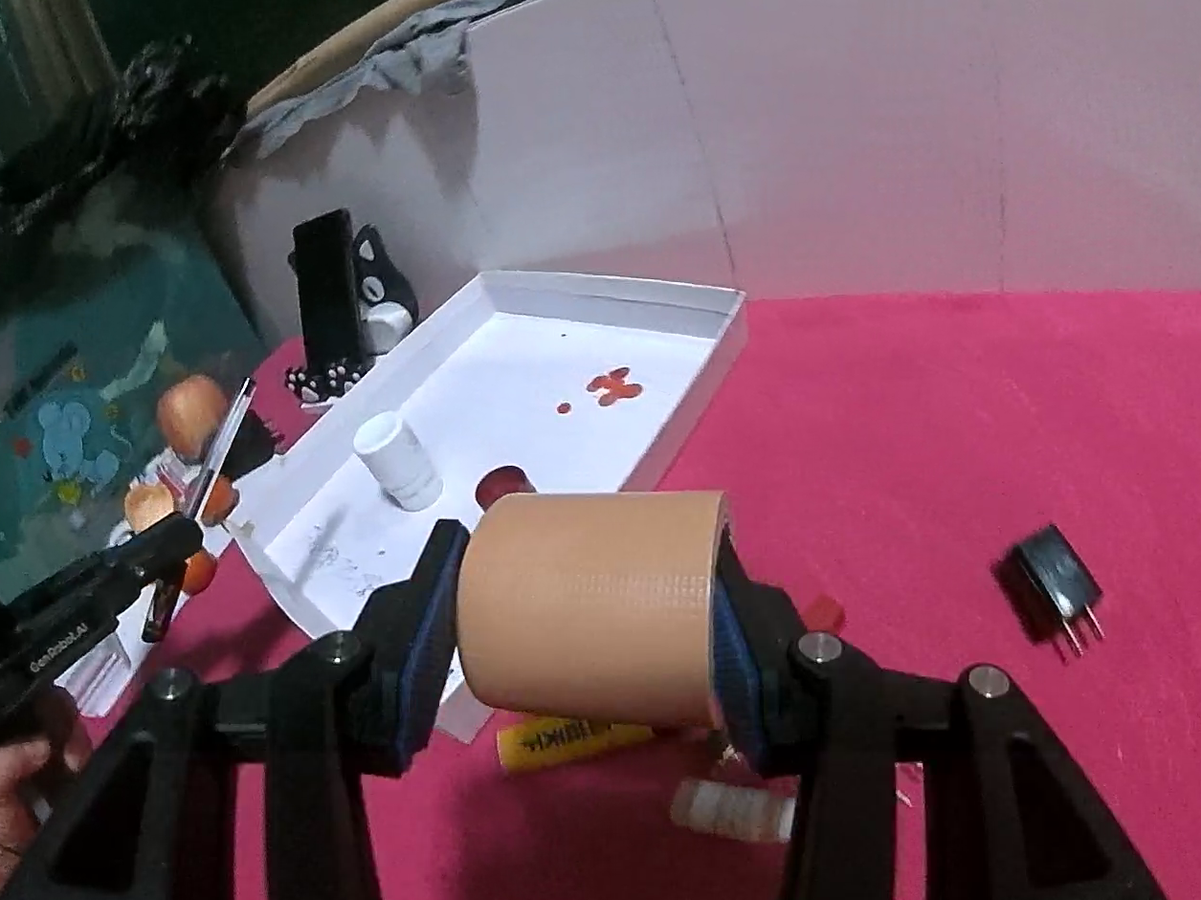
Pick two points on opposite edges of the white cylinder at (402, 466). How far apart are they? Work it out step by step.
True size ~ 6.5 cm
Opposite edges: (367, 420), (431, 504)
Size in pixels = sqrt((431 - 367)**2 + (504 - 420)**2) = 106 px
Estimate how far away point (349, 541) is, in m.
0.36
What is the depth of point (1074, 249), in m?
0.28
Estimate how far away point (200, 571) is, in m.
0.36
